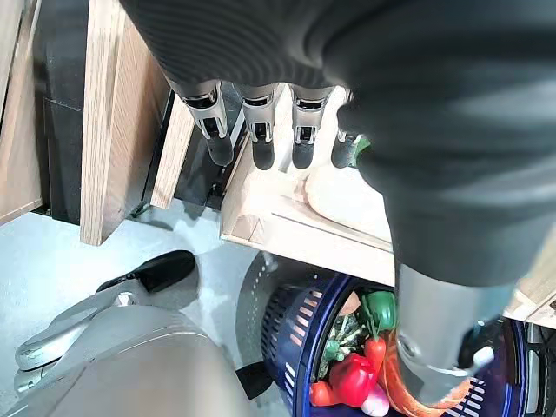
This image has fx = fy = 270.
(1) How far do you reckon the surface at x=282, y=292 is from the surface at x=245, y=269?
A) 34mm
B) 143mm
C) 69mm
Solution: B) 143mm
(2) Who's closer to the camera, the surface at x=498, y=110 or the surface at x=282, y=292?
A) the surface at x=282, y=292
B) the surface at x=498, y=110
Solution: B) the surface at x=498, y=110
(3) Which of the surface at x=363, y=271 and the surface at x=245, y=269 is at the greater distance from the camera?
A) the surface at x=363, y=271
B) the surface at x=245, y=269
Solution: B) the surface at x=245, y=269
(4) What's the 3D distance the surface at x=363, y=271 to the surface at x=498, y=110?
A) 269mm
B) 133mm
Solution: A) 269mm
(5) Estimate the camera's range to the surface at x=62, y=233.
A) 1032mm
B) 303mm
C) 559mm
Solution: C) 559mm
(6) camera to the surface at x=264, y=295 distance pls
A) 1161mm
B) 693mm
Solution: B) 693mm
